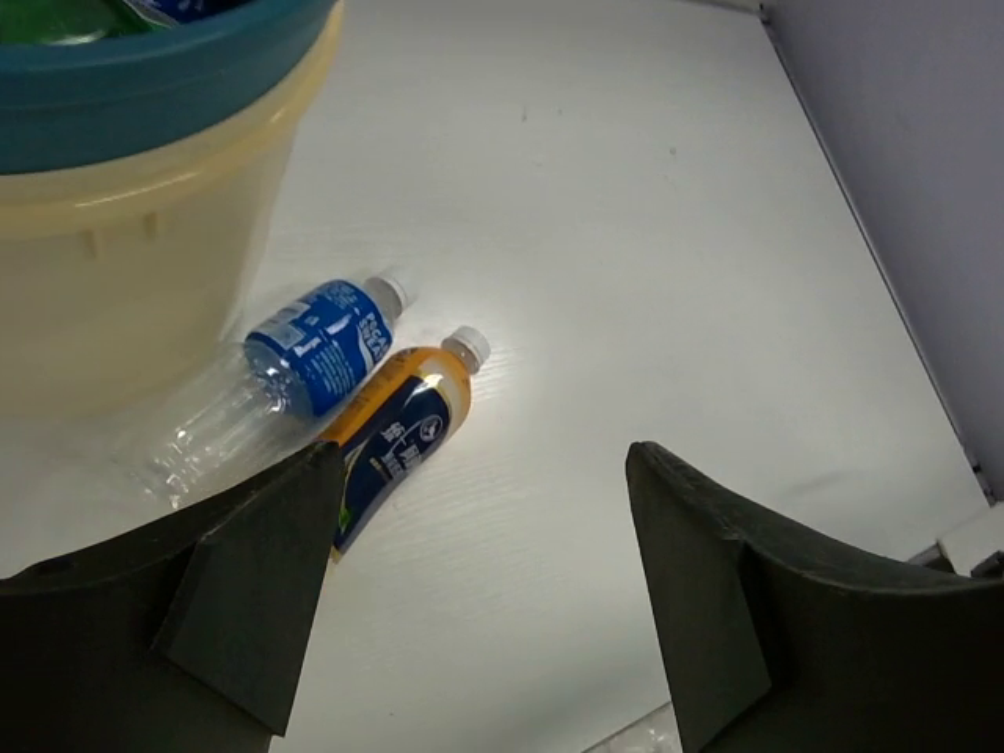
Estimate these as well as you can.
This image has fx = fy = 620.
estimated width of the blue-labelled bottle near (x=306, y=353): 2.7 inches
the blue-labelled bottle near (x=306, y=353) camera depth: 13.5 inches
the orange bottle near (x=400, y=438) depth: 13.9 inches
